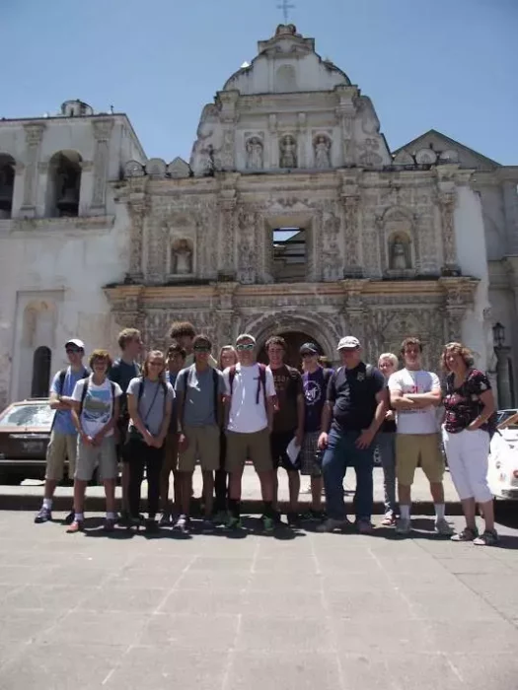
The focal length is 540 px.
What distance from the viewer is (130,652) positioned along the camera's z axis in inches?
95.9

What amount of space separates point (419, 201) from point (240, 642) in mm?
15583

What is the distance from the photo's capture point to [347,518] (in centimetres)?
602

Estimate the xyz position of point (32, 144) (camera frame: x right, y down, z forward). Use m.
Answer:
(-7.38, -6.53, 17.50)

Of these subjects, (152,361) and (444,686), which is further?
(152,361)

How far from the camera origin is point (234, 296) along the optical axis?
15641 millimetres

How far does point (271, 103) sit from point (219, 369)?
12897mm

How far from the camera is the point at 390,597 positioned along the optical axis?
3.21 metres

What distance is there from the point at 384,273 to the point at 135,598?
45.5 ft

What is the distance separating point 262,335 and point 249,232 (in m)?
3.17

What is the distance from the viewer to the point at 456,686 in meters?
2.13

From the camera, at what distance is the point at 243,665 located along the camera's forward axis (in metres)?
2.31

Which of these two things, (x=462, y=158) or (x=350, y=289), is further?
(x=462, y=158)

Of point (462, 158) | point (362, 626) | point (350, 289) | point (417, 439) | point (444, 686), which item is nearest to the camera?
point (444, 686)

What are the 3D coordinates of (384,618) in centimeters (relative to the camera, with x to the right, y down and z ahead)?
(67, 145, 286)

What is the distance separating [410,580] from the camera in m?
3.59

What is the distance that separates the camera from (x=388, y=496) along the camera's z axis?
6.00 m

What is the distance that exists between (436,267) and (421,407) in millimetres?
11411

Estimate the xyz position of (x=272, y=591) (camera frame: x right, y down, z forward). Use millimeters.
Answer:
(85, 1529, 3330)

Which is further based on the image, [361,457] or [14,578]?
[361,457]

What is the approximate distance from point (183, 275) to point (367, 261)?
5.53 meters

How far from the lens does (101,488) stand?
7766 millimetres

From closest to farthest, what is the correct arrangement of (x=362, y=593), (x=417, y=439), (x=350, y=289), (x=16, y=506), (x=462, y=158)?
(x=362, y=593) < (x=417, y=439) < (x=16, y=506) < (x=350, y=289) < (x=462, y=158)
